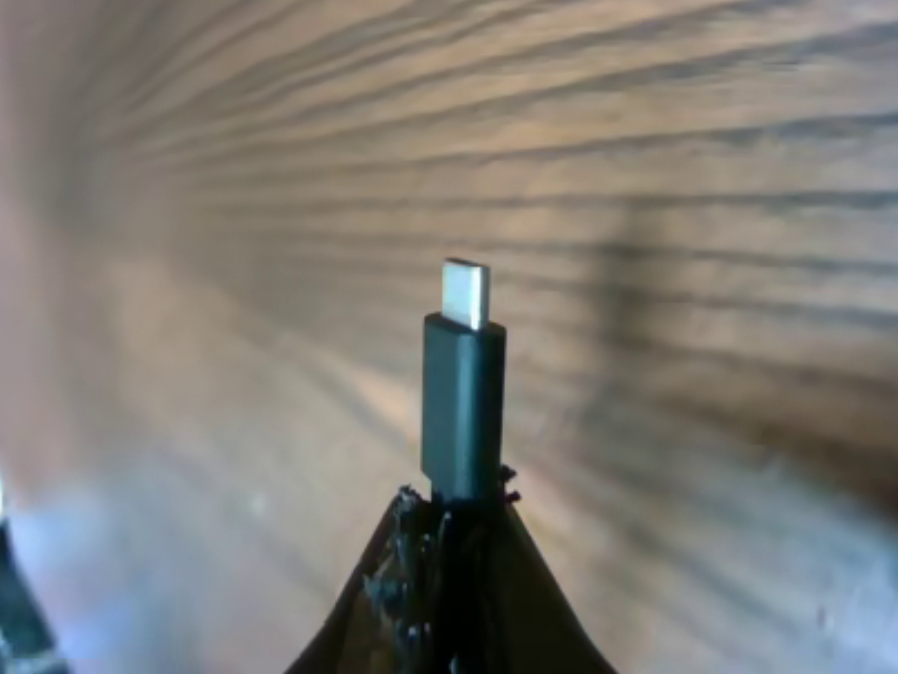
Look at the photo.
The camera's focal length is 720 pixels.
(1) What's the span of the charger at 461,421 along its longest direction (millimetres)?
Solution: Roughly 28mm.
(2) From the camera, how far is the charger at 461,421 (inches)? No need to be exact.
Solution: Roughly 3in.
